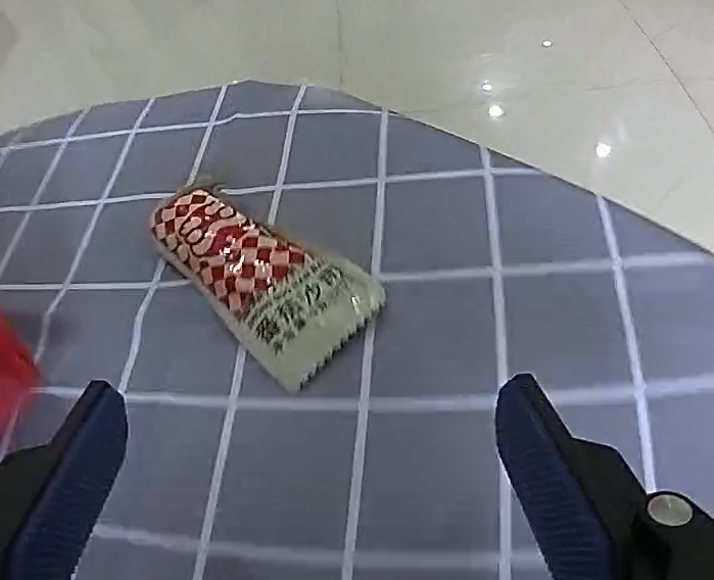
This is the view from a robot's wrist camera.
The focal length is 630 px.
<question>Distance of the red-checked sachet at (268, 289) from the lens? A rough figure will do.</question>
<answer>16 cm.</answer>
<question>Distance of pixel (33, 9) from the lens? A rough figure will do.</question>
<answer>208 cm.</answer>
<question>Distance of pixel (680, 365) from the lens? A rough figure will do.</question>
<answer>13 cm.</answer>
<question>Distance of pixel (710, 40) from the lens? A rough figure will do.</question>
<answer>131 cm.</answer>
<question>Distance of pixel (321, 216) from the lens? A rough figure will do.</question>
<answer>18 cm.</answer>
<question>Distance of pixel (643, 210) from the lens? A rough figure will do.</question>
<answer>103 cm.</answer>
